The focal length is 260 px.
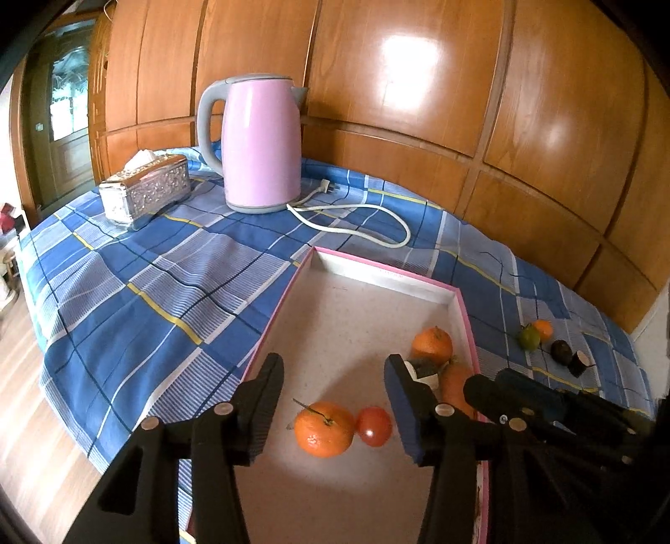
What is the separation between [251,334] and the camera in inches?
8.97

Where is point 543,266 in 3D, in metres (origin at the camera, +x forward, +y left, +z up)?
(0.447, -0.492, 0.058)

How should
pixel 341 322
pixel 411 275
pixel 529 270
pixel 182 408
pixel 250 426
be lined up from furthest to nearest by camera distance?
pixel 529 270, pixel 411 275, pixel 341 322, pixel 182 408, pixel 250 426

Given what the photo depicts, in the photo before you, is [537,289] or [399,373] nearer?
[399,373]

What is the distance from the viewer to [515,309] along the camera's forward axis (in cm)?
33.0

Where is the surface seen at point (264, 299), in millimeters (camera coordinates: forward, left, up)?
(263, 72, -8)

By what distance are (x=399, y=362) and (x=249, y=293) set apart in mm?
200

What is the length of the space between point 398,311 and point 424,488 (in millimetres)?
185

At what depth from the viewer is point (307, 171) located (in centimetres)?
51.9

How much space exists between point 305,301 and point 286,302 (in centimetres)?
3.5

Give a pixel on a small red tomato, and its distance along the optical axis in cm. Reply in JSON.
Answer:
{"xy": [374, 426], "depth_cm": 15.5}

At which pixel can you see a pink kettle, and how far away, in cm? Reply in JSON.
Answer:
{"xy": [262, 142], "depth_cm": 34.1}

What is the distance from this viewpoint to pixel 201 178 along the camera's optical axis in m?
0.52

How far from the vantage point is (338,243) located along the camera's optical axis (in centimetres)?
36.6

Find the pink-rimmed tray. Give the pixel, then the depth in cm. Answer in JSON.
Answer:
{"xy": [457, 301], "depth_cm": 27.3}

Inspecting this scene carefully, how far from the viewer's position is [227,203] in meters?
0.42

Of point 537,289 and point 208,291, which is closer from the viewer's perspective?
point 208,291

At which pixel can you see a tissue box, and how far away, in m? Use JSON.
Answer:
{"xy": [147, 191], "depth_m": 0.340}

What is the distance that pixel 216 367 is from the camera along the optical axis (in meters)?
0.20

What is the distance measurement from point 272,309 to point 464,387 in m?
0.19

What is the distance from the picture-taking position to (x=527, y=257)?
1.501ft
